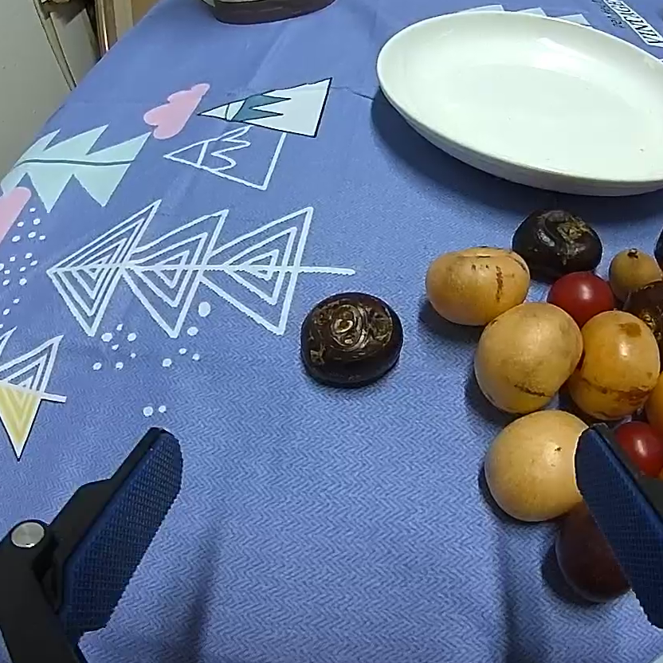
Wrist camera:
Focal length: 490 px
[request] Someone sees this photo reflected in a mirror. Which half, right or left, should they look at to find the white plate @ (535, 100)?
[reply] Left.
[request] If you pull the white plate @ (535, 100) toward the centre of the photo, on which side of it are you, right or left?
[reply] Left.
